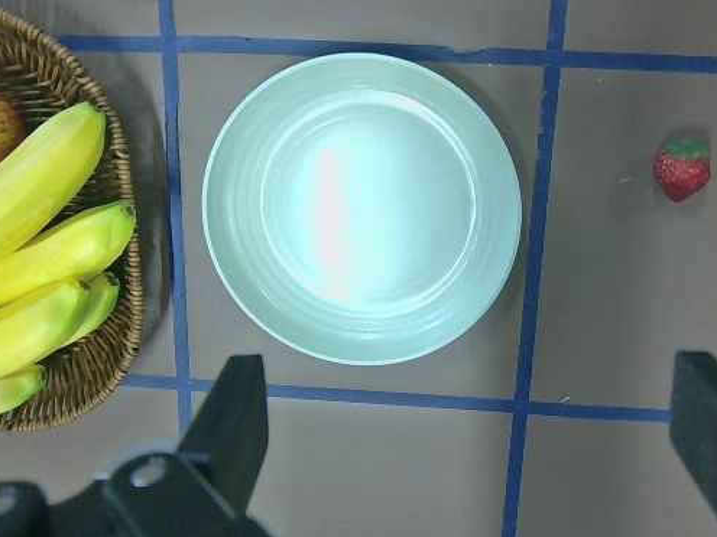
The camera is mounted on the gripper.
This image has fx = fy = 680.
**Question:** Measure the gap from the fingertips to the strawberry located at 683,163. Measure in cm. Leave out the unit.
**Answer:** 28.2

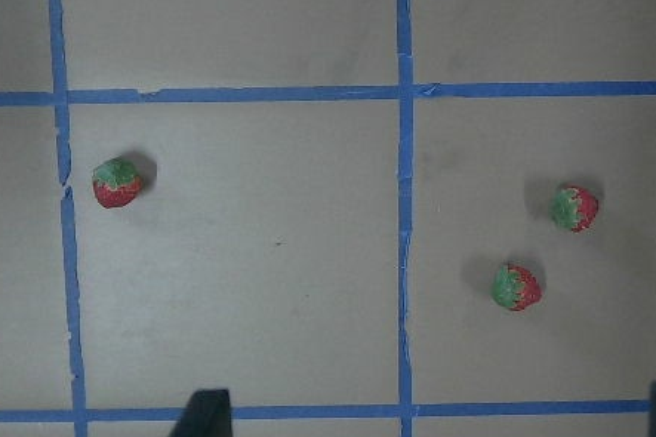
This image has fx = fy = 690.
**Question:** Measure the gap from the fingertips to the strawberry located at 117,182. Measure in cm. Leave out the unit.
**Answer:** 36.3

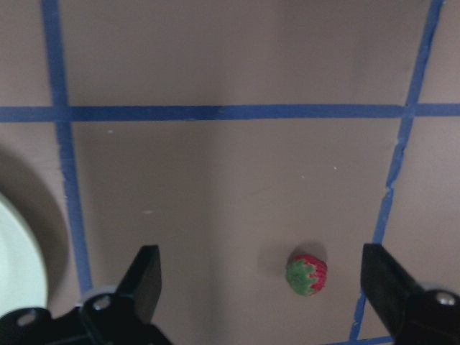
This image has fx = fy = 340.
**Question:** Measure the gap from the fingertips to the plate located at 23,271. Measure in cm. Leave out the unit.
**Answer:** 17.4

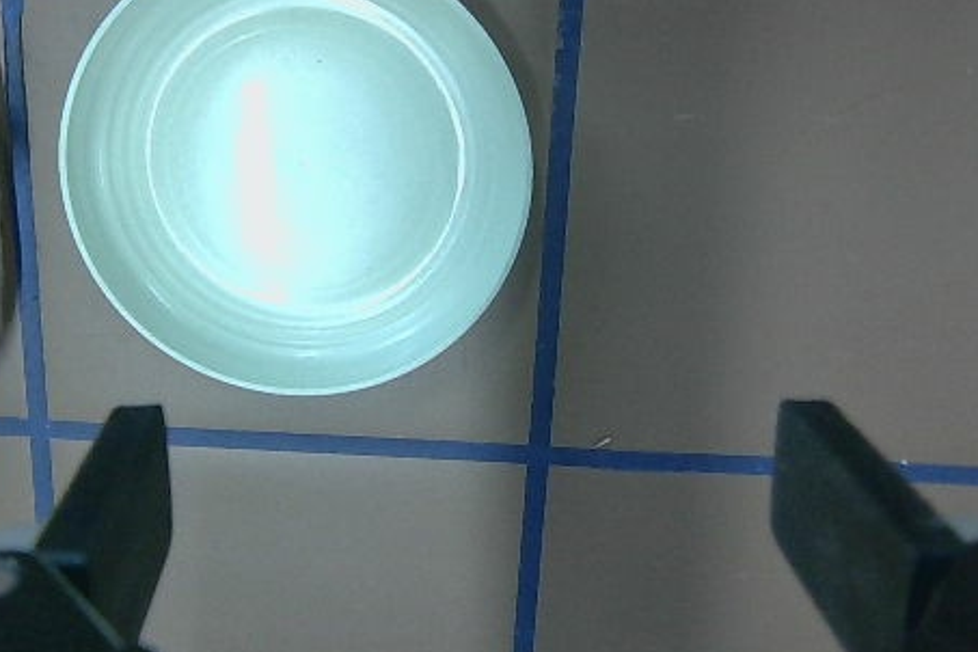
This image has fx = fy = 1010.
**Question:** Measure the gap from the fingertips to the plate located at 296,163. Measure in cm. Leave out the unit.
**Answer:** 28.7

